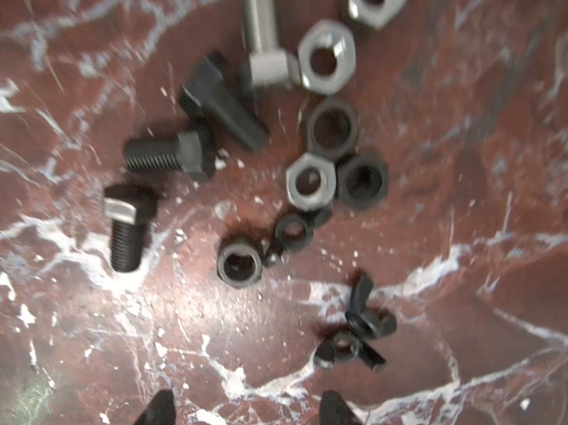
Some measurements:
Query: In a pixel editor, which arrow, left or right, would you hold to drag a marker placed on the nuts at pixel (312, 186) over to the screws at pixel (168, 156)?
Result: left
Query: Does moving the nuts at pixel (312, 186) rightward, as the camera sees it, eat into the gap between it and the screws at pixel (168, 156)?
Result: no
